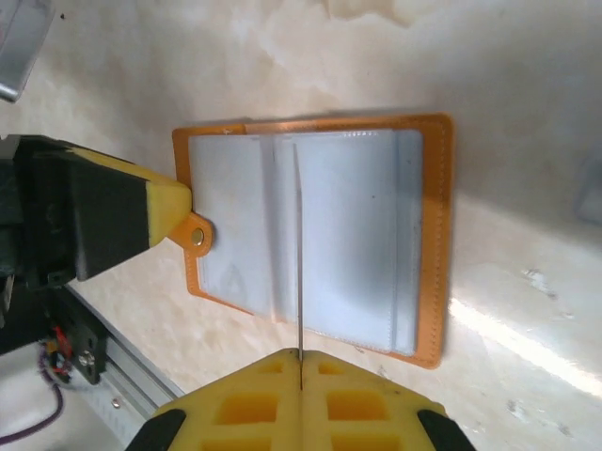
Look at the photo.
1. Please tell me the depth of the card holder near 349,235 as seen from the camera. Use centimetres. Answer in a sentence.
The depth of the card holder near 349,235 is 15.8 centimetres.
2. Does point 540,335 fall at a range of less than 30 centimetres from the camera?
yes
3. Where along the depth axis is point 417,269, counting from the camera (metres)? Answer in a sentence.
Seen from the camera, point 417,269 lies at a depth of 0.151 metres.
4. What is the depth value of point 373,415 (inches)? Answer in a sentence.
Measured from the camera, point 373,415 is 2.8 inches away.
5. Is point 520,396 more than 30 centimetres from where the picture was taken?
no
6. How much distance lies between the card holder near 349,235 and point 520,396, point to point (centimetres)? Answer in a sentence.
The distance from the card holder near 349,235 to point 520,396 is 9.2 centimetres.
